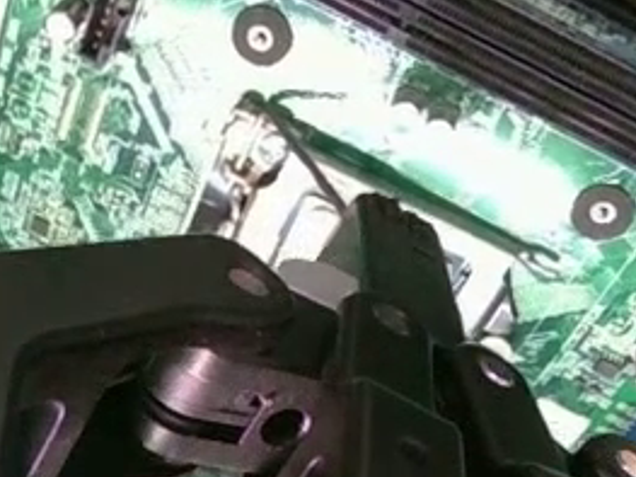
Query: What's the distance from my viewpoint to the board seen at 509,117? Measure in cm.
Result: approx. 18.6 cm
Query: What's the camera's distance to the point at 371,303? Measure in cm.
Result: approx. 12.4 cm
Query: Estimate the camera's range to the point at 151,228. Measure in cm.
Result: approx. 21.5 cm
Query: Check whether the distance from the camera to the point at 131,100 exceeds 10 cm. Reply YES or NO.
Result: YES
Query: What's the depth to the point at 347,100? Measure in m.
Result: approx. 0.191 m
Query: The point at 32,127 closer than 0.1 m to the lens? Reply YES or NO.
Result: NO
